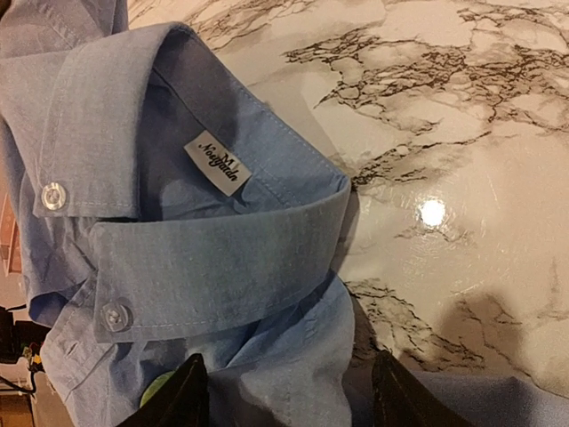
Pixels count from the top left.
Estimate the distance that separates the spot at pixel (x=395, y=229) and the spot at pixel (x=321, y=287). (Unit: m) No need to be exact. Format: JSON
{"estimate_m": 0.04}
Estimate the distance that separates the spot at pixel (x=316, y=79) and the spot at pixel (x=390, y=233). (Unit: m) No need to be exact. Format: JSON
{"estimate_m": 0.11}
Estimate the distance that separates the spot at pixel (x=459, y=233) and the spot at pixel (x=525, y=262). (Unit: m) No need to be exact. Format: JSON
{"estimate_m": 0.03}
The spot at pixel (x=58, y=268) — depth, in m? No need to be exact. Format: JSON
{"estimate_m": 0.11}
farther from camera: the spot at pixel (x=316, y=79) or the spot at pixel (x=525, y=262)? Format: JSON
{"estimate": "spot at pixel (x=316, y=79)"}
